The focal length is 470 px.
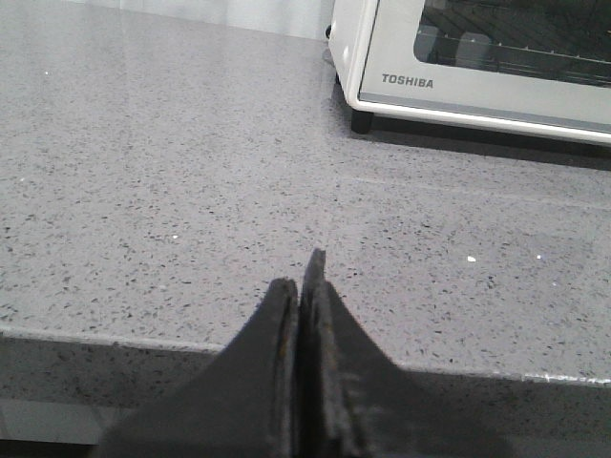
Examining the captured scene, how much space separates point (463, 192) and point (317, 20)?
48.1 cm

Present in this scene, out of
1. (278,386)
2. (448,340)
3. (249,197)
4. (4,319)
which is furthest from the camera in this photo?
(249,197)

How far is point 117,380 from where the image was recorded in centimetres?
18.1

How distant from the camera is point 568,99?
1.214ft

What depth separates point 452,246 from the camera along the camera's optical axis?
0.26 m

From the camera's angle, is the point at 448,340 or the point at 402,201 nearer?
the point at 448,340

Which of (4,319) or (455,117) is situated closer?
(4,319)

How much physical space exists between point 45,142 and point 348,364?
291mm

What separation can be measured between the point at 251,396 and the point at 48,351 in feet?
0.47

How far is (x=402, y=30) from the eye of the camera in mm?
351

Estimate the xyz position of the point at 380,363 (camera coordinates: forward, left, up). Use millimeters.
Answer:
(80, -13, -26)

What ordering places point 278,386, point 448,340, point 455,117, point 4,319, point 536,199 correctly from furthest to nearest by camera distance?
point 455,117
point 536,199
point 448,340
point 4,319
point 278,386

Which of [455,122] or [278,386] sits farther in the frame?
[455,122]

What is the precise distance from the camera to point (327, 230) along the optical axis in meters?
0.26

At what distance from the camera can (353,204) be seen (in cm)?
28.8

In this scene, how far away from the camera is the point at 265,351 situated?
3.17 inches

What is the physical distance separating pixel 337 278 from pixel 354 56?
8.06 inches

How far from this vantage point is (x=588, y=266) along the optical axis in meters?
0.26

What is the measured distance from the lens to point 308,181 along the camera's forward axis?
0.31 m

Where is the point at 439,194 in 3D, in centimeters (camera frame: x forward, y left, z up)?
(31.7, -9.0, 0.9)

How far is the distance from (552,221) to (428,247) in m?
0.10

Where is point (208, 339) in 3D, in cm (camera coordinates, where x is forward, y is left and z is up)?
(18.2, 3.8, -5.1)

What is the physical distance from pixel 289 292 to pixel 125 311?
4.09 inches
